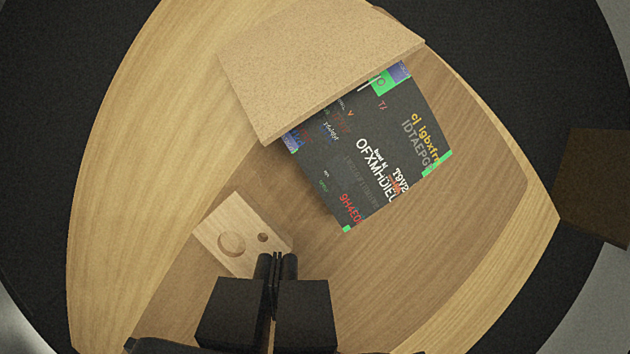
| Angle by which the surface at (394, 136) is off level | 0 degrees |
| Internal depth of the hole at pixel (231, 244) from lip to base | 8 millimetres |
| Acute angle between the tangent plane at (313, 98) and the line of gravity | 56 degrees |
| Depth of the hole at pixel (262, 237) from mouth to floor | 10 millimetres |
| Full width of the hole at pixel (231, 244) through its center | 23 millimetres |
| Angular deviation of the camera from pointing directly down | 11 degrees |
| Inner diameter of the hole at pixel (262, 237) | 8 millimetres |
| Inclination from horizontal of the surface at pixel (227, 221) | 0 degrees |
